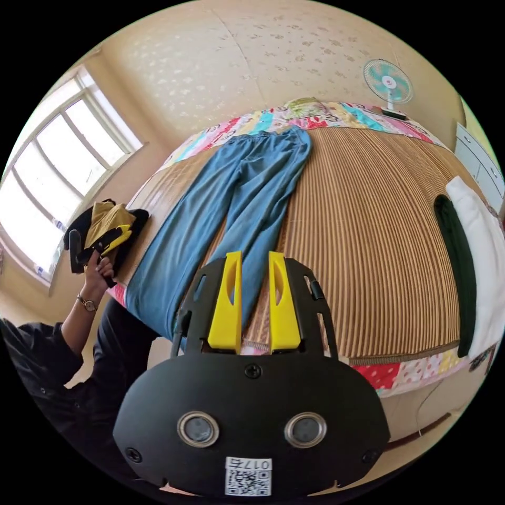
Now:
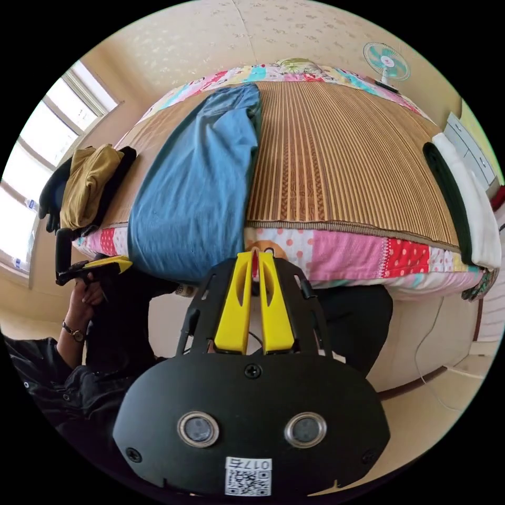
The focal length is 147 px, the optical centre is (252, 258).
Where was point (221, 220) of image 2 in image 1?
hidden
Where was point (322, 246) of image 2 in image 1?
hidden
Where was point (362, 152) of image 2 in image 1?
[347, 242]
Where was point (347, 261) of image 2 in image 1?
hidden
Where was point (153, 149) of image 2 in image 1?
[162, 215]
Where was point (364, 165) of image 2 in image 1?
[343, 265]
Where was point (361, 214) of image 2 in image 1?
hidden
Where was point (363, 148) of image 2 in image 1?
[350, 235]
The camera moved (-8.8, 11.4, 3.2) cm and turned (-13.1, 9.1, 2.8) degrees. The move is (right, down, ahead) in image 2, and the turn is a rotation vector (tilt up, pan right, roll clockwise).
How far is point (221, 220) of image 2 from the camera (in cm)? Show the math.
Match in image 1: hidden, so can't triangulate
Estimated depth ~ 18.9 cm
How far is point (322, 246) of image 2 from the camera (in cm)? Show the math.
Match in image 1: hidden, so can't triangulate
Estimated depth ~ 17.1 cm
